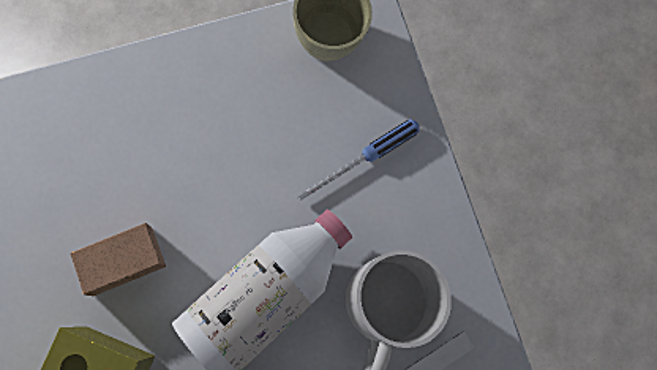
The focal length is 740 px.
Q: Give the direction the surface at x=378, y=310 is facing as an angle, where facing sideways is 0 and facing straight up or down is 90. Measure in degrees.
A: 90°
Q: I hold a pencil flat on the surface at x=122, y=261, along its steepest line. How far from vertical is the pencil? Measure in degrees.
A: 90°
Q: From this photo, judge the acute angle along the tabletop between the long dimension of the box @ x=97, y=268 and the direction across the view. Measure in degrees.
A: 23°
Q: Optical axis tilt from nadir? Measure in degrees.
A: 11°
